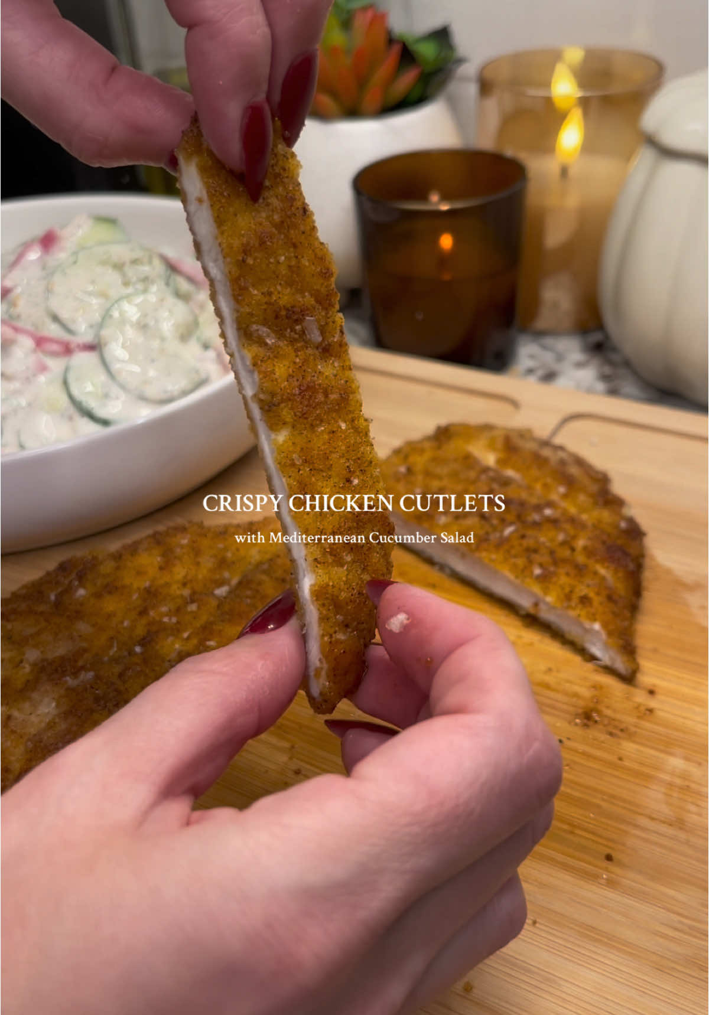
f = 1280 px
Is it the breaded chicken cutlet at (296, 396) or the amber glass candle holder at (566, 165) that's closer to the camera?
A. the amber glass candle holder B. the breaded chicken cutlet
B. the breaded chicken cutlet
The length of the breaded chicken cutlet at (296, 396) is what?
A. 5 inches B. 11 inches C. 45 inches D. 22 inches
A. 5 inches
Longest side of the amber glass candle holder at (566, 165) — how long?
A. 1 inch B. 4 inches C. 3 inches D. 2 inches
B. 4 inches
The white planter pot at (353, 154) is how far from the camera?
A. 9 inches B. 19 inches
B. 19 inches
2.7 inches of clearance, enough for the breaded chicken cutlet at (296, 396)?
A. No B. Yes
B. Yes
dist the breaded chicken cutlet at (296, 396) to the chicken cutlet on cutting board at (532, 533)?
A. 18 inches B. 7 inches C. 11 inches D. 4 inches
D. 4 inches
